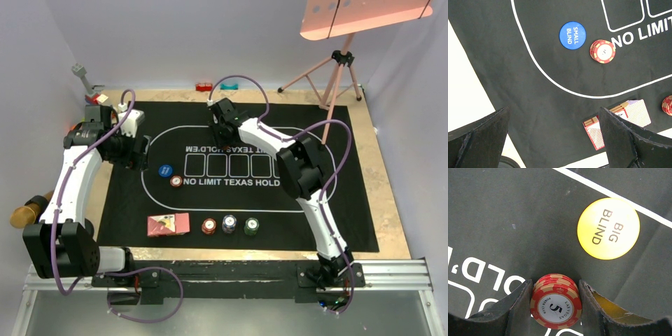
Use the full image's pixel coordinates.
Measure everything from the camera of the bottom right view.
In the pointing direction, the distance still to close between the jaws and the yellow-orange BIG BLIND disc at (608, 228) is 0.03 m.
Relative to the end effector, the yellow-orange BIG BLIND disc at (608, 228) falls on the right.
